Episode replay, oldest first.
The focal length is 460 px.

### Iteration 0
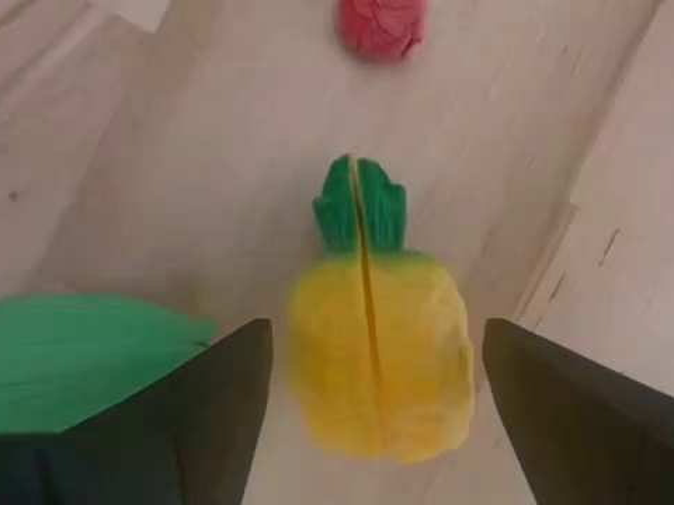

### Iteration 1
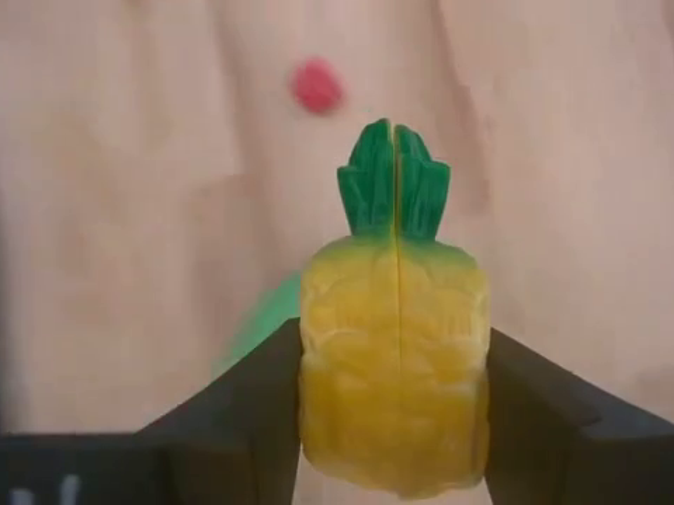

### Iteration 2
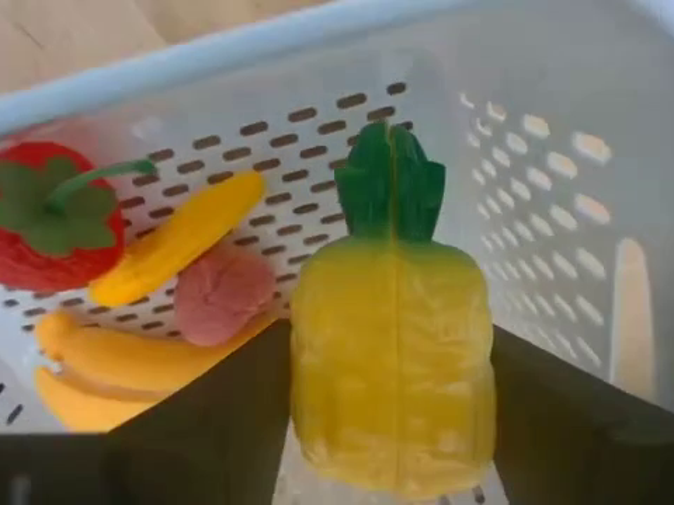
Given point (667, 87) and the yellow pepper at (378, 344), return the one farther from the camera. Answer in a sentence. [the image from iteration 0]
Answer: Point (667, 87) is deeper.
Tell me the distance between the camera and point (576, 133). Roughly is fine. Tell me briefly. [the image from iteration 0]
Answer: About 0.15 meters from the camera.
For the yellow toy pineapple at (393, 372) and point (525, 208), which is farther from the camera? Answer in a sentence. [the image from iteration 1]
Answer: Point (525, 208) is more distant.
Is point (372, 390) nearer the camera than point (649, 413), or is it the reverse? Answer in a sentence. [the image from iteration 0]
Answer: Point (649, 413) sits closer.
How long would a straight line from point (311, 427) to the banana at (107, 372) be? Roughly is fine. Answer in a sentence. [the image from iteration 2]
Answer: My estimate is 0.09 meters.
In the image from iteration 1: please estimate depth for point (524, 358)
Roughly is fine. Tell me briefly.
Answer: Looks like 0.08 meters.
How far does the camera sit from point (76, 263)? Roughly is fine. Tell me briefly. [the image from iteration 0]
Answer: 0.13 meters, roughly.
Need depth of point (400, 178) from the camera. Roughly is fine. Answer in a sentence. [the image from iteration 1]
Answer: The camera is 0.10 meters from point (400, 178).
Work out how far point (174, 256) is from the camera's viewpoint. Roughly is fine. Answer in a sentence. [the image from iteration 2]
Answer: Its depth is about 0.13 meters.
